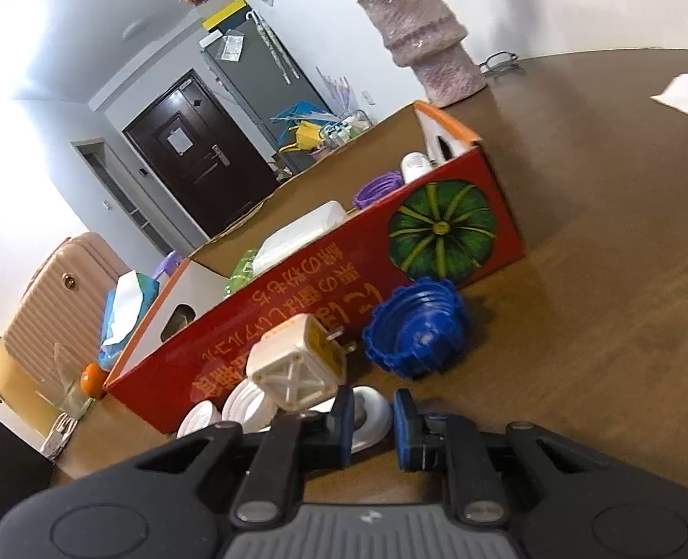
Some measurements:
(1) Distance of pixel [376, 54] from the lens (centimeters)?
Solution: 133.4 centimeters.
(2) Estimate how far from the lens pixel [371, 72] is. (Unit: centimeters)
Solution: 154.0 centimeters.
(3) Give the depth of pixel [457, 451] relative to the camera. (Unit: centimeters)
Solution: 7.5 centimeters.
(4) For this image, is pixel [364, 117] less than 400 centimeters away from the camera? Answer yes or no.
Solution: Yes.
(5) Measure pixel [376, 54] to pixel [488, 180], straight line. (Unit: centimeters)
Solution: 143.2 centimeters.
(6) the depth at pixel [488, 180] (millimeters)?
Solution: 177 millimeters.
